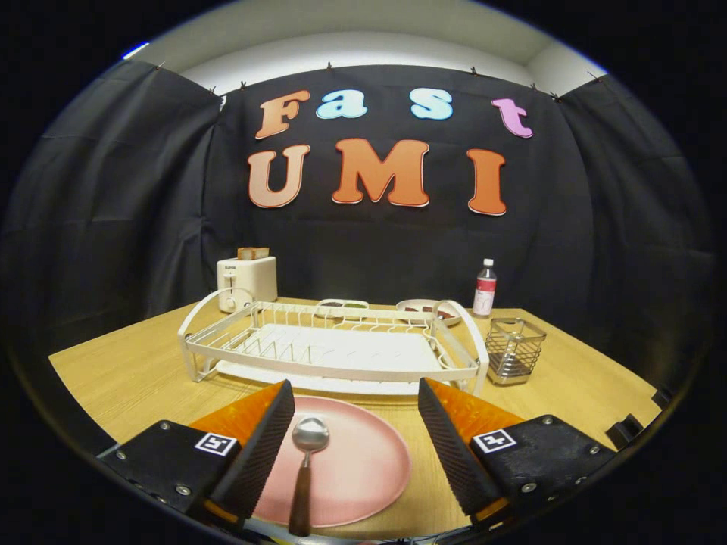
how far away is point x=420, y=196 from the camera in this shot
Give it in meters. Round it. approximately 0.82 meters
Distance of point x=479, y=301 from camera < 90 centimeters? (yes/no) yes
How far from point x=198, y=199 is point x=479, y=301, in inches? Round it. approximately 48 inches
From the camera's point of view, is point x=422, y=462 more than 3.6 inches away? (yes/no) yes
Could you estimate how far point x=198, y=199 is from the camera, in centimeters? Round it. approximately 90 centimeters
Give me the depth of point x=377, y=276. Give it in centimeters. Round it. approximately 87 centimeters
